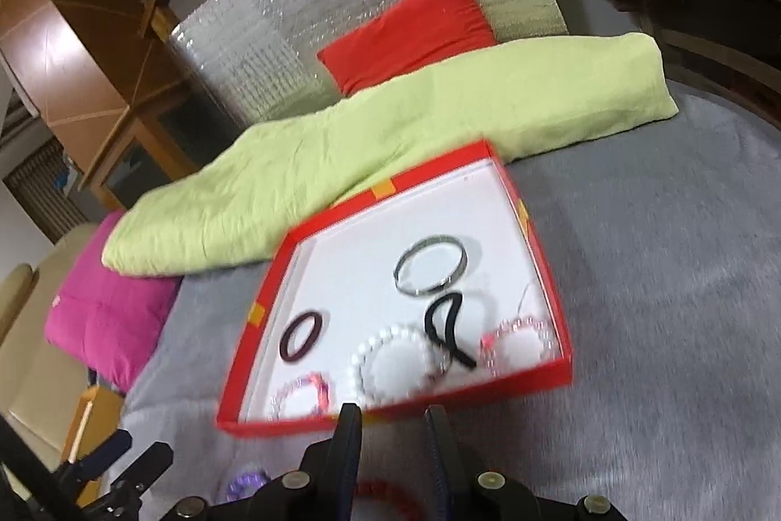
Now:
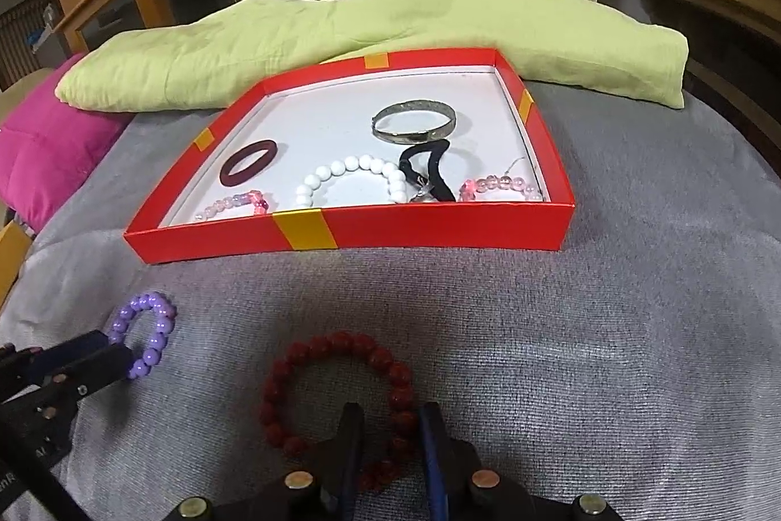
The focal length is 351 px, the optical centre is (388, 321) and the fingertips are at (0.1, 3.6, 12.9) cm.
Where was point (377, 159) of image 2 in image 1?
[405, 326]
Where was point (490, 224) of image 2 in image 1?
[505, 389]
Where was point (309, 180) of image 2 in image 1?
[355, 359]
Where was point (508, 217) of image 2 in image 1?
[521, 382]
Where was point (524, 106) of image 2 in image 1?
[522, 220]
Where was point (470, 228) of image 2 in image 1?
[490, 395]
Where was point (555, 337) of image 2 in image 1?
[569, 475]
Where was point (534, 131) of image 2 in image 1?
[536, 255]
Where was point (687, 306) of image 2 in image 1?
[704, 391]
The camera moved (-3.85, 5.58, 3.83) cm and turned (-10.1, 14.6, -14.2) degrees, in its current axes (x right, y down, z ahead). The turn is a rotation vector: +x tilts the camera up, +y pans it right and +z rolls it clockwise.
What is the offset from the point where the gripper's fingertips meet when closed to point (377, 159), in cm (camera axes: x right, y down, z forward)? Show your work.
Same point in image 1: (405, 326)
Lens distortion: too large to triangulate
Estimated depth ≈ 19.8 cm
Right of the camera ≈ -0.7 cm
Down from the camera ≈ -9.9 cm
Offset = (right, down, depth) − fingertips = (-0.7, -9.9, 19.8) − (0.1, 3.6, 12.9) = (-0.8, -13.5, 6.9) cm
Would the fingertips close on that exact spot? no
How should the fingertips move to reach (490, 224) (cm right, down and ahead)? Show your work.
Same point in image 1: (505, 389)
Lens distortion: too large to triangulate
Estimated depth ≈ 14.9 cm
Right of the camera ≈ 4.6 cm
Down from the camera ≈ -4.3 cm
Offset = (right, down, depth) − fingertips = (4.6, -4.3, 14.9) − (0.1, 3.6, 12.9) = (4.5, -7.9, 2.0) cm
Would the fingertips close on that exact spot? no
